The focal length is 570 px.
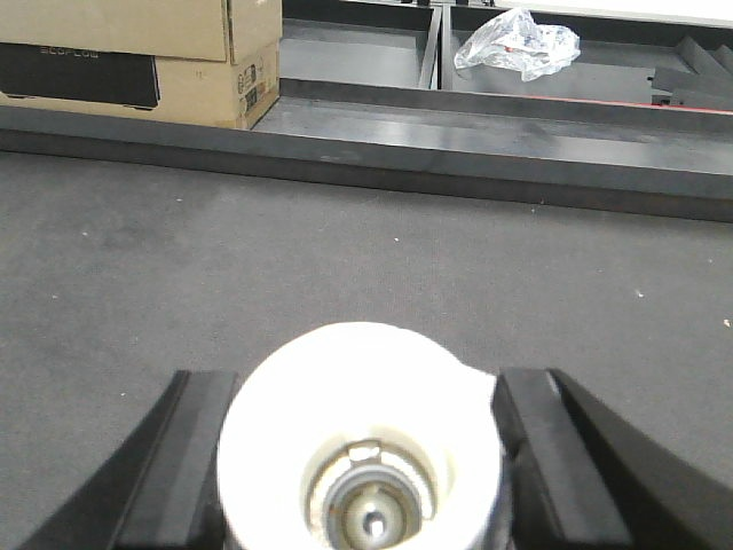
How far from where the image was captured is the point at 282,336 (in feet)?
2.06

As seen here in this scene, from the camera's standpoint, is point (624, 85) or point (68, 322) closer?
point (68, 322)

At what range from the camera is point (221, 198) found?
82.1 cm

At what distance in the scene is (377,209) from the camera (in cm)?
82.6

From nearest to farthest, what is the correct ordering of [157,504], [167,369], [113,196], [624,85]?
[157,504] < [167,369] < [113,196] < [624,85]

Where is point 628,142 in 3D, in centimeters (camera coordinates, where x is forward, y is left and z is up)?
(98.6, -45.1, 19.7)

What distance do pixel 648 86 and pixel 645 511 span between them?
158.6 cm

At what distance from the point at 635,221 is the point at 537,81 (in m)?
0.69

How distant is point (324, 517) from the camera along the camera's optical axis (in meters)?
0.10

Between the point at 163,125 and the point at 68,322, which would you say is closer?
the point at 68,322

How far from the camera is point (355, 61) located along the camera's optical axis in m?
1.50

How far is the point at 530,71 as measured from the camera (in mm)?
1311

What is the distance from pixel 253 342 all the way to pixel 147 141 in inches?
15.48

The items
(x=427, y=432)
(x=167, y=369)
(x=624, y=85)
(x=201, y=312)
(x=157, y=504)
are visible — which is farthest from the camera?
(x=624, y=85)

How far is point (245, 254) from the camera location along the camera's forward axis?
731mm

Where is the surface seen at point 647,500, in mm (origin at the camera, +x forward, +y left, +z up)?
(72, -35, -31)

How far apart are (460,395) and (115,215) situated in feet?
2.50

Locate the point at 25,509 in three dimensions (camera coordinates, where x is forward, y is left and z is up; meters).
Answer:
(0.464, 0.276, -0.206)

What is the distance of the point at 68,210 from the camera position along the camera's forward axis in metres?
0.78

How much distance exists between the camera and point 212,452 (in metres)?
0.09

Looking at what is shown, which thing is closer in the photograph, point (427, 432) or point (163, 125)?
point (427, 432)

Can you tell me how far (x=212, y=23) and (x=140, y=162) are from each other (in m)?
0.25

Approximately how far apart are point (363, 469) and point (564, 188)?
80.7 cm
